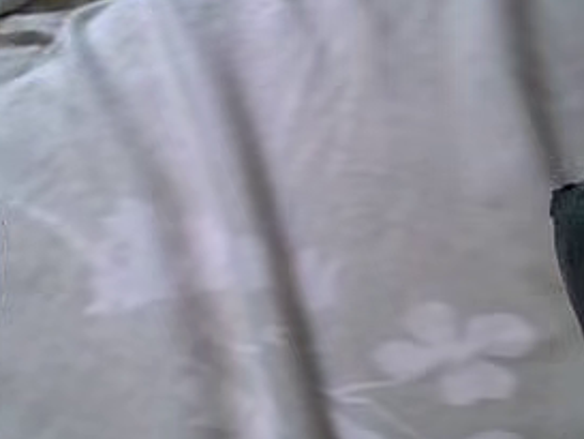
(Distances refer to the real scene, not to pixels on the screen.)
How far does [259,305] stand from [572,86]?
140 mm

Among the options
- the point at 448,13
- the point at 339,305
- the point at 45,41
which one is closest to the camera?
the point at 339,305

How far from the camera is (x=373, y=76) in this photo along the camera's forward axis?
0.339m

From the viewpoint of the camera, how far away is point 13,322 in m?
0.276

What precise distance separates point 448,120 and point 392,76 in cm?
3.6

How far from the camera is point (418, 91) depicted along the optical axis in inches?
12.86

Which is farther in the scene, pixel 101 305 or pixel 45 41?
pixel 45 41

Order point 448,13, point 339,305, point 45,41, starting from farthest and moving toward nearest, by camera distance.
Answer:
point 45,41
point 448,13
point 339,305

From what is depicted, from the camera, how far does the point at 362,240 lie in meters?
0.281

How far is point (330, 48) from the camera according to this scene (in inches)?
14.03

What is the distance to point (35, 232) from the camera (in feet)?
0.996

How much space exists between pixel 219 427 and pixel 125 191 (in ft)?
0.344

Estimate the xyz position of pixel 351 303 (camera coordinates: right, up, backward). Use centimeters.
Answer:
(1.8, -2.5, -26.4)

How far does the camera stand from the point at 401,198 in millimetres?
292

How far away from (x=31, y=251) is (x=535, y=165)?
0.174 metres

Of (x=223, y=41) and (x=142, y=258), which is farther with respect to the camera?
(x=223, y=41)

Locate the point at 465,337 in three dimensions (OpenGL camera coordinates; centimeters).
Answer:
(5.0, -3.4, -25.2)

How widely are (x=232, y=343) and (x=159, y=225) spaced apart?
0.191ft

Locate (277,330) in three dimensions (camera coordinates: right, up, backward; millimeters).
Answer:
(-4, -33, -260)

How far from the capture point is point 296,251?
0.281 metres

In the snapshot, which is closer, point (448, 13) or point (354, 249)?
point (354, 249)

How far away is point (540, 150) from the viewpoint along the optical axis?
0.294 m
